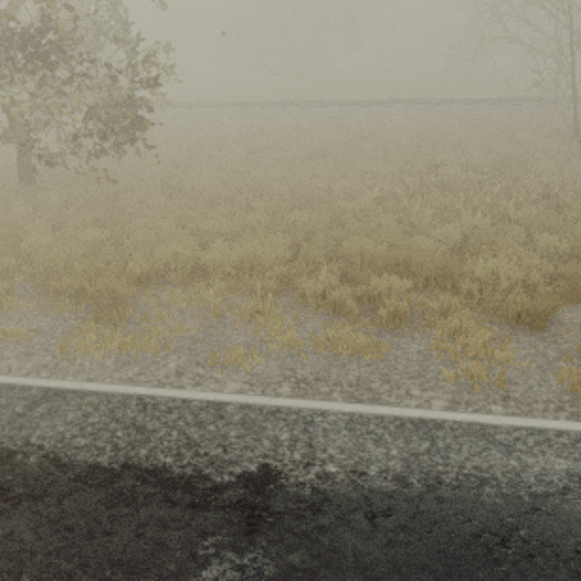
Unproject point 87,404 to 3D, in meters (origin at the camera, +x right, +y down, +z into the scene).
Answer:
(-1.92, 1.07, 5.43)

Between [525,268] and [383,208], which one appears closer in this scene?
[525,268]

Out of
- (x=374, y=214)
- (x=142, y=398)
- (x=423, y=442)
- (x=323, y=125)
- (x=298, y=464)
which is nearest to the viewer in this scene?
(x=298, y=464)

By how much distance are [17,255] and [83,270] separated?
2.50 metres

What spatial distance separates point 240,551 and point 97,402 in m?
2.34

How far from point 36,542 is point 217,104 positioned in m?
29.0

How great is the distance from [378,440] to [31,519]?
280 centimetres

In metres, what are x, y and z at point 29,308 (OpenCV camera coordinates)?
(-3.61, 0.25, 7.88)

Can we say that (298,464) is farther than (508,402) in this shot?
No

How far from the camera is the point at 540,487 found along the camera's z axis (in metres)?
4.66

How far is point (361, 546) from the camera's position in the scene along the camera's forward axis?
3.94 meters

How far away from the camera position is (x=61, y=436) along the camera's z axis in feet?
16.0

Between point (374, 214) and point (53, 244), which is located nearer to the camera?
point (53, 244)

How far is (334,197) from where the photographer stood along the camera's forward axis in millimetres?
13728

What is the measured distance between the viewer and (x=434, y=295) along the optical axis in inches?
352

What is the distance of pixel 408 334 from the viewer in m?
7.56

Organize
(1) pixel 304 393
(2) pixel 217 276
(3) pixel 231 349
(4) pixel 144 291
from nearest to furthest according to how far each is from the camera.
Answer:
1. (1) pixel 304 393
2. (3) pixel 231 349
3. (4) pixel 144 291
4. (2) pixel 217 276

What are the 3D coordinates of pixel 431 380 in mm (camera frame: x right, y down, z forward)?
(1418, 944, 6539)

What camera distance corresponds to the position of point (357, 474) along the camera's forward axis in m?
4.66
